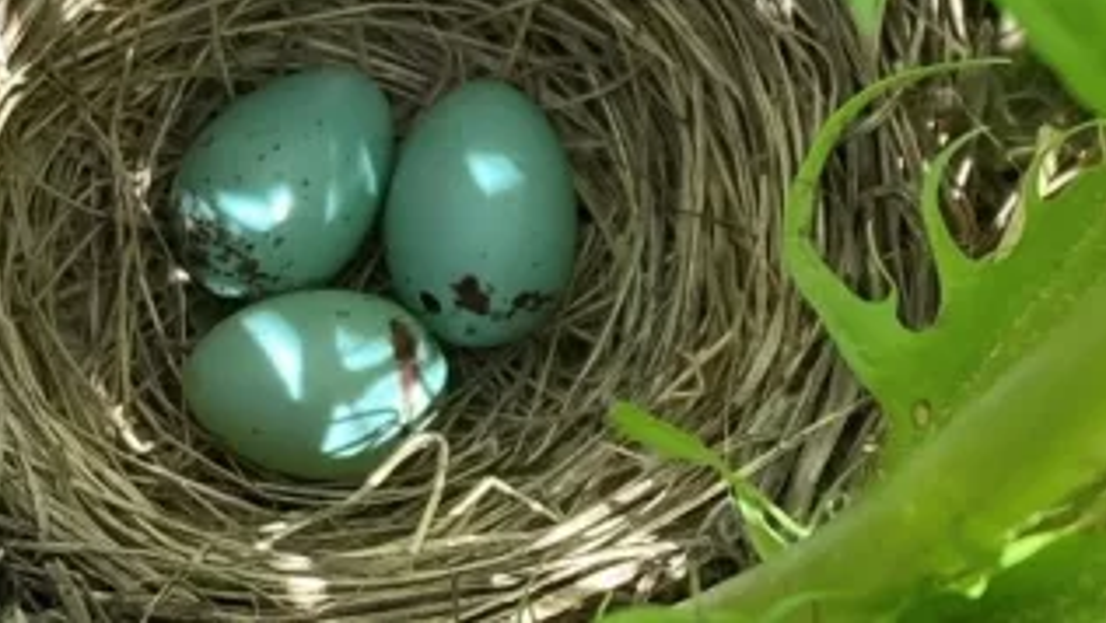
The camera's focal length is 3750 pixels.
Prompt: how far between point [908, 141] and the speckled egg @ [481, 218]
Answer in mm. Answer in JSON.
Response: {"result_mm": 39}

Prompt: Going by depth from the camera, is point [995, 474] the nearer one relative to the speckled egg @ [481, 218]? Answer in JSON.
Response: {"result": true}

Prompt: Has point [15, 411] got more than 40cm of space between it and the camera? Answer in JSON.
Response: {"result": false}

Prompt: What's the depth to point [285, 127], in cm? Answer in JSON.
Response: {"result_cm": 31.7}

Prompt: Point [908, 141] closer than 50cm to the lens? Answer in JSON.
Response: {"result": true}

